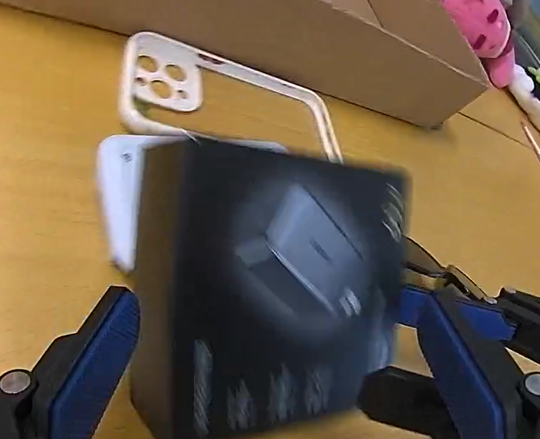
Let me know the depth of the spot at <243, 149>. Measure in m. 0.133 meters
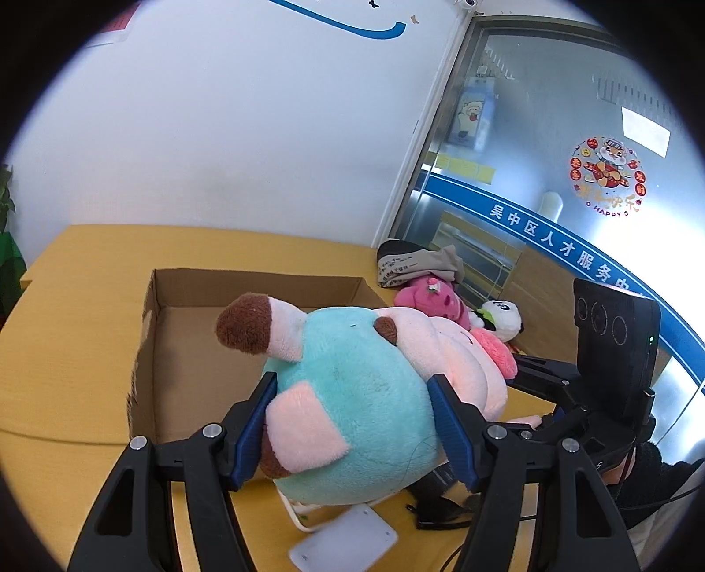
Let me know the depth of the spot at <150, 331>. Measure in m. 0.305 meters
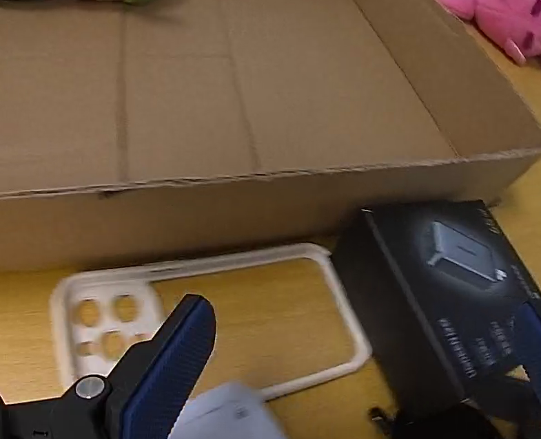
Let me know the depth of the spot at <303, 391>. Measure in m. 0.195 meters
